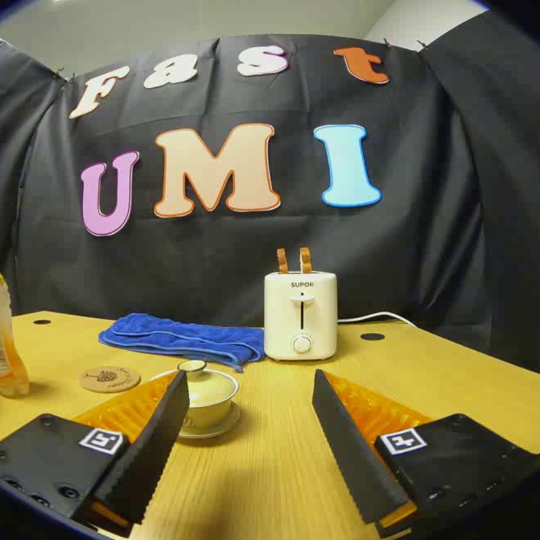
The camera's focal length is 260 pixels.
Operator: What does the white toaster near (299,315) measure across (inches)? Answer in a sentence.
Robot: The true width of the white toaster near (299,315) is 5 inches.
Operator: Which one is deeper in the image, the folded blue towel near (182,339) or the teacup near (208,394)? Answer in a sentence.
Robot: Measured from the camera, the farther of the teacup near (208,394) and the folded blue towel near (182,339) is the folded blue towel.
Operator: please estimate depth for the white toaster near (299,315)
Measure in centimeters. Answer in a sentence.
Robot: The white toaster near (299,315) is at a depth of 44 centimeters.
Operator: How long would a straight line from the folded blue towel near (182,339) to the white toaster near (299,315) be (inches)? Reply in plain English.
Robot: Straight-line distance, the folded blue towel near (182,339) to the white toaster near (299,315): 9 inches.
